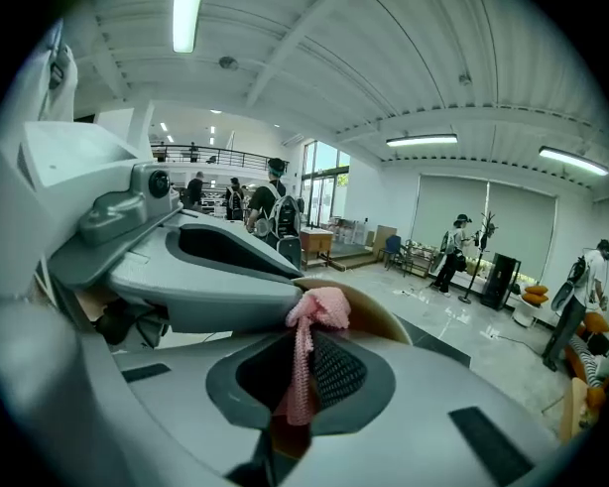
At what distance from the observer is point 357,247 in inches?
174.34

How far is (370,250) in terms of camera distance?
4.368 metres

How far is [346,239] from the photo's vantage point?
179.72 inches

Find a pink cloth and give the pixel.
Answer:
(315, 310)

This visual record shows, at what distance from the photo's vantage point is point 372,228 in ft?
14.749

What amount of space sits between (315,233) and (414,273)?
2688 millimetres

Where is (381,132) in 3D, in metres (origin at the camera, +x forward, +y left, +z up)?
(2.154, -1.357, 1.983)

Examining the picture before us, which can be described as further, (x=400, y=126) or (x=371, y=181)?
(x=371, y=181)

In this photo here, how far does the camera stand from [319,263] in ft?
10.619

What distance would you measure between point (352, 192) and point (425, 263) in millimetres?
3199

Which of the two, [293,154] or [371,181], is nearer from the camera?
[371,181]

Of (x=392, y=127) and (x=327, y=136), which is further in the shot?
(x=327, y=136)

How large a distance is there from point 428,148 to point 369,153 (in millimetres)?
1530

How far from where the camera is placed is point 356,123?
2.337 meters

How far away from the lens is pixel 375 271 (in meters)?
3.286

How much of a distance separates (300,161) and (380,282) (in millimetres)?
6435

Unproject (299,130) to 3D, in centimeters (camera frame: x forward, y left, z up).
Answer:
(244.3, 10.1, 212.3)

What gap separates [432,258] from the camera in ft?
9.970
